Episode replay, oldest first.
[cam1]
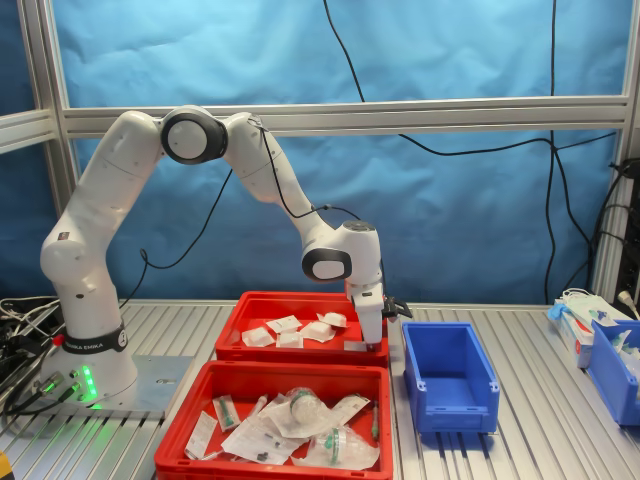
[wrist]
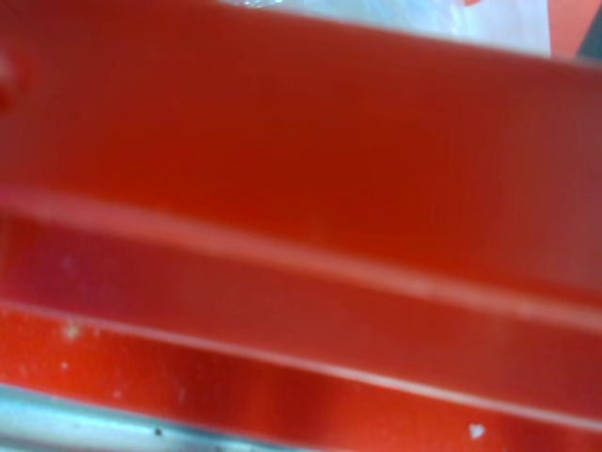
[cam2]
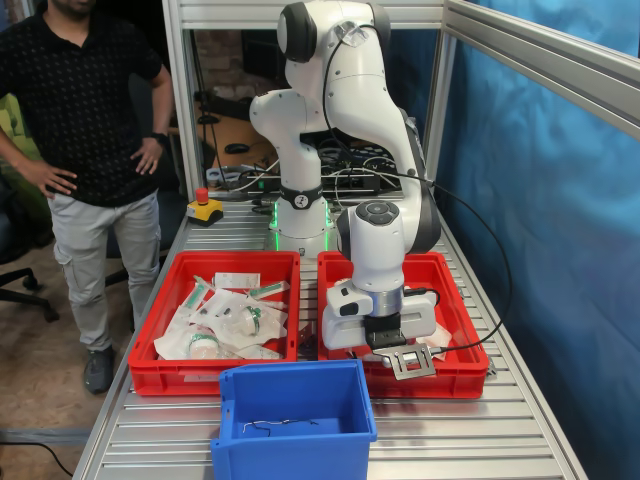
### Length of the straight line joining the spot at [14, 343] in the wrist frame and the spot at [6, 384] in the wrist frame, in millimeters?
6 millimetres

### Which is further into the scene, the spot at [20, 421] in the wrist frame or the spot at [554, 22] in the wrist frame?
The spot at [554, 22] in the wrist frame

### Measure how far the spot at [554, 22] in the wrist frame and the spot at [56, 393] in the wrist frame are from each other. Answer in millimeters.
132 millimetres

